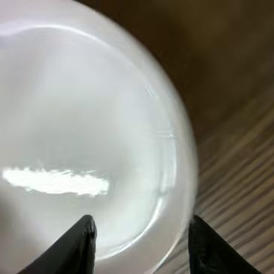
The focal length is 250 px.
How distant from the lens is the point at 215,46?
0.12 metres

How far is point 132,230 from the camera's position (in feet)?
0.55

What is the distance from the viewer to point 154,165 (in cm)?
15.1

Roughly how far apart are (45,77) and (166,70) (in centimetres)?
7.5

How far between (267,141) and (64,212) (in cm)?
14.0

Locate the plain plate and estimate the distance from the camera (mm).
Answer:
(45, 130), 163 mm

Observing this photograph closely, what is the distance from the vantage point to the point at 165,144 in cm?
14.6

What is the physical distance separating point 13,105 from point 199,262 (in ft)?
0.48

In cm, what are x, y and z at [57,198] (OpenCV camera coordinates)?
(-5.6, 4.3, 17.5)

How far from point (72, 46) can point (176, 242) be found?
139 mm

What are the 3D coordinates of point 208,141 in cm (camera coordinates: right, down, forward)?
(4.0, 0.2, 13.9)

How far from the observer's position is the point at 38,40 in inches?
5.78

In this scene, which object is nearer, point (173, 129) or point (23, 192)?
point (173, 129)

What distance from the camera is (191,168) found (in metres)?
0.15

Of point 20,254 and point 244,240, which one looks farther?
point 20,254

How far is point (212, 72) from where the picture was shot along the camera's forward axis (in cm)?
12.9

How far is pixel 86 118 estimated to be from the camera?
154mm
